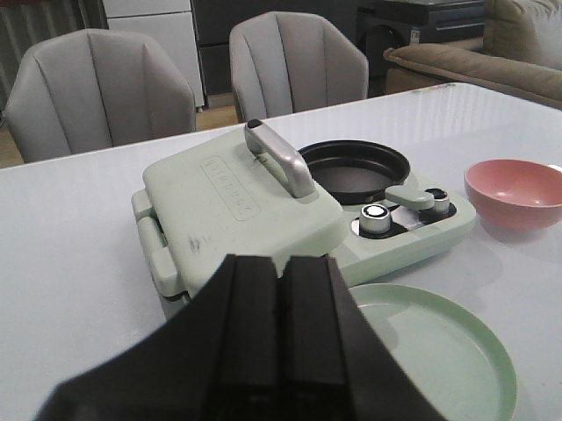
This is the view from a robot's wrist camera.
By what amount is the surface at (532, 32) deeper than the surface at (300, 342)?
(1) 1010.3 centimeters
(2) 304.8 centimeters
(3) 167.4 centimeters
(4) 554.9 centimeters
3

How far back from the surface at (297, 235) is the surface at (464, 54) along the optical axis?
(1) 60.1 centimeters
(2) 128.7 centimeters
2

Pick the farther one: the surface at (521, 45) or the surface at (477, 350).
(1) the surface at (477, 350)
(2) the surface at (521, 45)
2

Report the point-to-point distance between the surface at (521, 45) and the surface at (39, 236).
(1) 290.8 centimeters
(2) 185.9 centimeters
2

How far off is the surface at (39, 236) from whoever took this picture?
(1) 60.9 centimeters
(2) 33.4 centimeters
1

